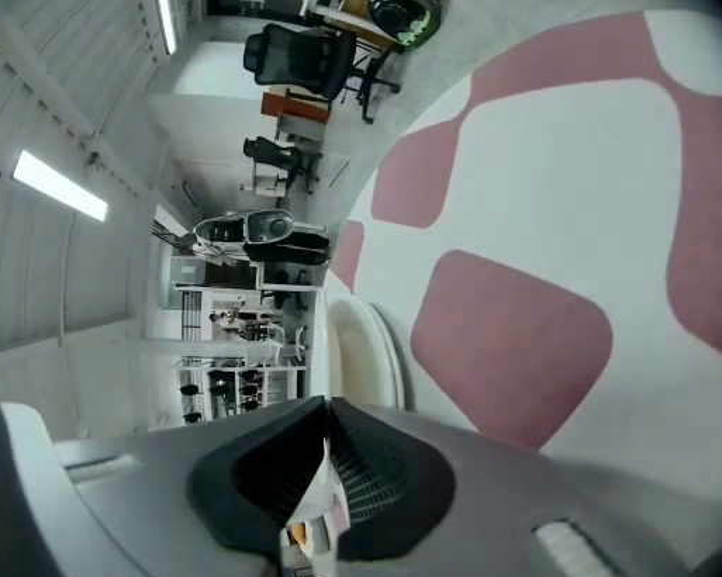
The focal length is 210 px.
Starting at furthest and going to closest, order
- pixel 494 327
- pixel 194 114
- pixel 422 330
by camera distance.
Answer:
1. pixel 194 114
2. pixel 422 330
3. pixel 494 327

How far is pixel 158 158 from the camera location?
2.379 metres

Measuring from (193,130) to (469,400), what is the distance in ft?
14.938

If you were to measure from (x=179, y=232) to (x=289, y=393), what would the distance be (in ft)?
15.460

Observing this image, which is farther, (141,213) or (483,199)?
(141,213)

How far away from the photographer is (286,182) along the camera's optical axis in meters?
3.047

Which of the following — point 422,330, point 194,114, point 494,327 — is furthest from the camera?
point 194,114

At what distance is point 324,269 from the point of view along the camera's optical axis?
2422 millimetres

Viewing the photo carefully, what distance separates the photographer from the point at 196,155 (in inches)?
118.36

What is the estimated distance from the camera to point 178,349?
247.5 cm

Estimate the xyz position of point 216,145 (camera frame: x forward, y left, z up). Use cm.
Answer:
(291.1, 252.2, 265.1)

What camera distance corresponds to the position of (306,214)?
11.286ft

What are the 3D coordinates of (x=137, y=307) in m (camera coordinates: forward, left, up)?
(2.209, 3.398, -0.270)

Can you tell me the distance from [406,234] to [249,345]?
3210 mm

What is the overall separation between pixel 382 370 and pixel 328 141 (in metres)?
3.194

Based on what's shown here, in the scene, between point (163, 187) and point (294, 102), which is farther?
point (163, 187)

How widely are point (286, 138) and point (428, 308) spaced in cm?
363.8

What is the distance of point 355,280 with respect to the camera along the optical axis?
190 millimetres

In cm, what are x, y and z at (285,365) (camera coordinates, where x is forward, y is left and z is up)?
(296.6, 113.1, -116.8)

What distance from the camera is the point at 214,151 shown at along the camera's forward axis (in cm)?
304.0

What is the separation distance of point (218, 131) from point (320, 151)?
182.8 centimetres

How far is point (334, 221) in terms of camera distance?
2.236 meters
